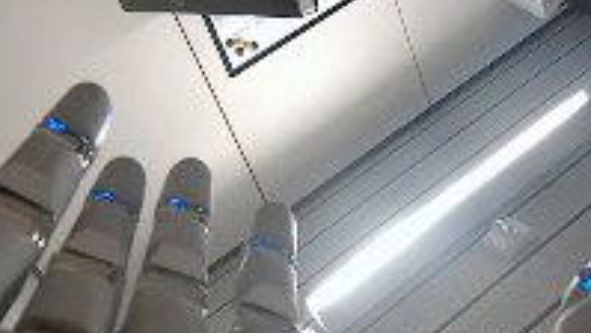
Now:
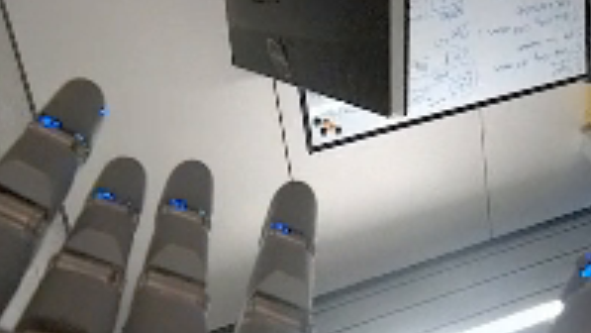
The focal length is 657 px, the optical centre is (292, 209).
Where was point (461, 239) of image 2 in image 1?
[402, 115]
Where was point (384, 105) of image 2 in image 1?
[292, 6]
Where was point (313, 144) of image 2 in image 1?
[232, 67]
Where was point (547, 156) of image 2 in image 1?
[465, 7]
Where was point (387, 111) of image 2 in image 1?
[297, 11]
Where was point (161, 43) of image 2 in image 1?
[42, 10]
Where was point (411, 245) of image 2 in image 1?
[355, 137]
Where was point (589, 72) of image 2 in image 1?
out of view
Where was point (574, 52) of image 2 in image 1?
out of view
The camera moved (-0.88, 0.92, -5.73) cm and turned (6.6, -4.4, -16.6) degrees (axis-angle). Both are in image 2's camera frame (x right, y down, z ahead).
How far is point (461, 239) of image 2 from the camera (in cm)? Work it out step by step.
In image 1: (402, 115)
Lens distortion: small, but non-square pixels can throw off triangulation
Estimated depth: about 295.6 cm
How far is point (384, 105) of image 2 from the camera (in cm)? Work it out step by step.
In image 1: (292, 6)
Lens distortion: small, but non-square pixels can throw off triangulation
Estimated depth: about 82.2 cm
